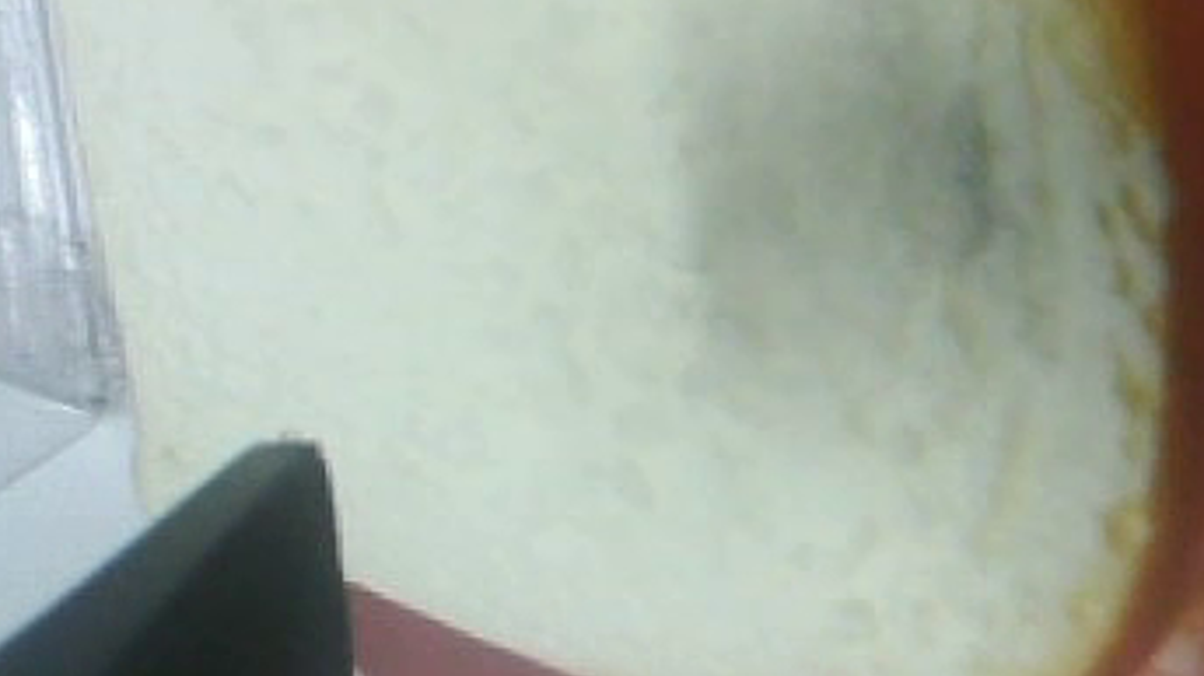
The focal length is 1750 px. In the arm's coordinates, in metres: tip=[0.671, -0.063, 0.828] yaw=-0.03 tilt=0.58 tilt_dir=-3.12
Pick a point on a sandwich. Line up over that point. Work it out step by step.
Sandwich: pixel (736, 36)
Going straight down, the gripper lands at: (996, 369)
Offset right in the image ≈ -0.026 m
Offset up in the image ≈ 0.023 m
Image right, in the arm's axes = (cos(yaw), sin(yaw)) = (cos(-0.03), sin(-0.03)) = (1.000, -0.030)
Image up, in the arm's axes = (-sin(yaw), cos(yaw)) = (0.030, 1.000)
Move = offset right × image right + offset up × image up = -0.026 × (1.000, -0.030) + 0.023 × (0.030, 1.000) = (-0.025, 0.024) m
Target = tip + move = (0.671, -0.063) + (-0.025, 0.024) = (0.646, -0.039) m
Distance to move = √((-0.025)² + 0.024²) = 0.035 m
Lined up to begin with (within 0.02 m)? 0.035 ≥ 0.02, so no
